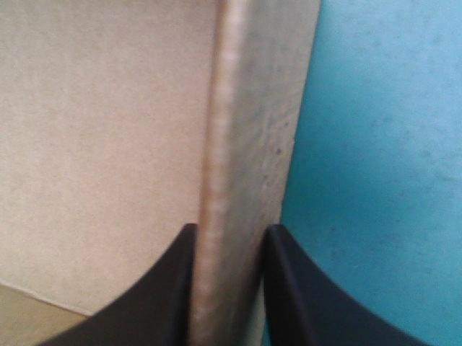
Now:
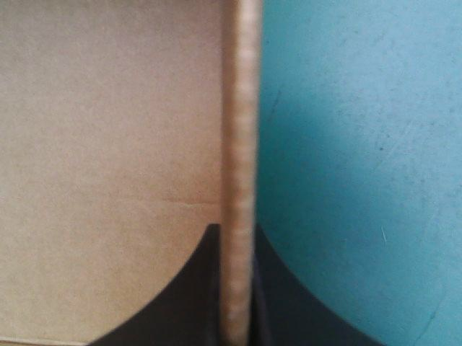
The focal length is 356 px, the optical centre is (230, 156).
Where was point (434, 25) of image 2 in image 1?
out of view
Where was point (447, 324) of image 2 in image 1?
out of view
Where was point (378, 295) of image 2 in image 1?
out of view
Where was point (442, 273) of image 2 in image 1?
out of view
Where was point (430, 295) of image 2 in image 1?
out of view
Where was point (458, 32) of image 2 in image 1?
out of view
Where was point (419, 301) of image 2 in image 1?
out of view
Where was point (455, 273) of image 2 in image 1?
out of view
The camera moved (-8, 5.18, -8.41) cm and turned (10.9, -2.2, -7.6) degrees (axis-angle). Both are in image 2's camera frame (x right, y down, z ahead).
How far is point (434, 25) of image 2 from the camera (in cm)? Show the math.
Match in image 1: out of view, so can't triangulate
Depth by eye ≈ 23.0 cm
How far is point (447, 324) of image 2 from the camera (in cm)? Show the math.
Match in image 1: out of view, so can't triangulate
Depth by eye ≈ 21.9 cm
